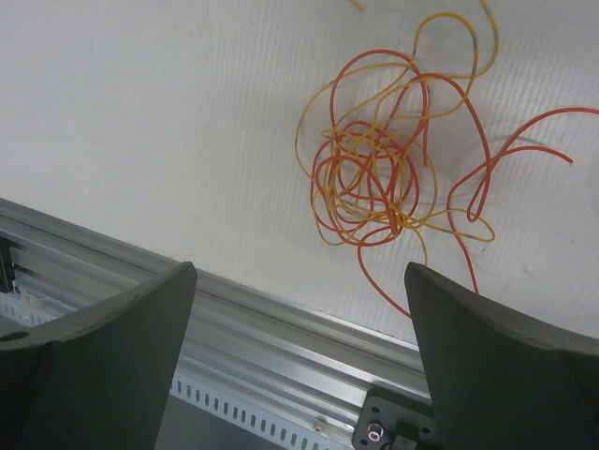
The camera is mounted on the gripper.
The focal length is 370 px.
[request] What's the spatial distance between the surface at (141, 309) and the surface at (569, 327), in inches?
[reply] approximately 9.9 in
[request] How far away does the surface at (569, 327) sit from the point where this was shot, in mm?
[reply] approximately 228 mm
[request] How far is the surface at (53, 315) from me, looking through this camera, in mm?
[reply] approximately 414 mm
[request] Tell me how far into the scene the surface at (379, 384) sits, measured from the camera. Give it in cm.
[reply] approximately 29.4 cm
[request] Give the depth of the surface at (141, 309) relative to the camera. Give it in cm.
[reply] approximately 10.1 cm
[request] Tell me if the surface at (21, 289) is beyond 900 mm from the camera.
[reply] no
